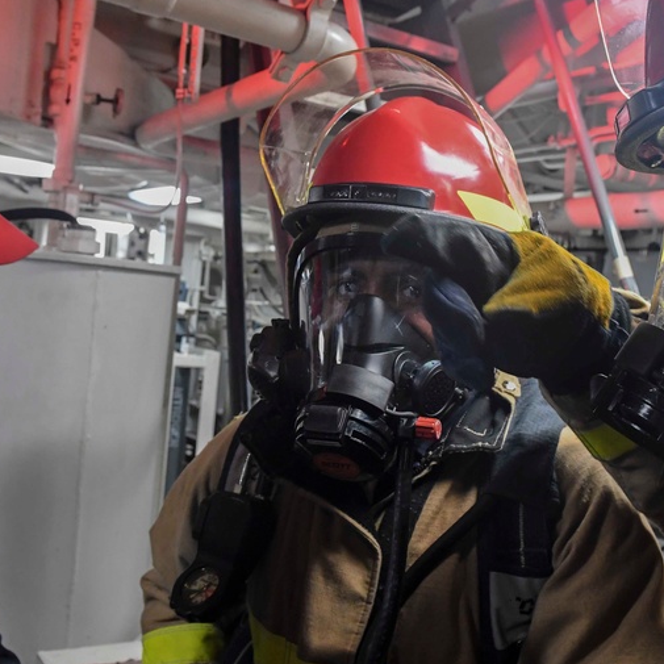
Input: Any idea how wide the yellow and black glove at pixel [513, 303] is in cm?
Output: The width of the yellow and black glove at pixel [513, 303] is 14.1 centimetres.
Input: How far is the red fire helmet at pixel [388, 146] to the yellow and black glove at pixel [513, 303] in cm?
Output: As the crow flies, the red fire helmet at pixel [388, 146] to the yellow and black glove at pixel [513, 303] is 30.6 centimetres.
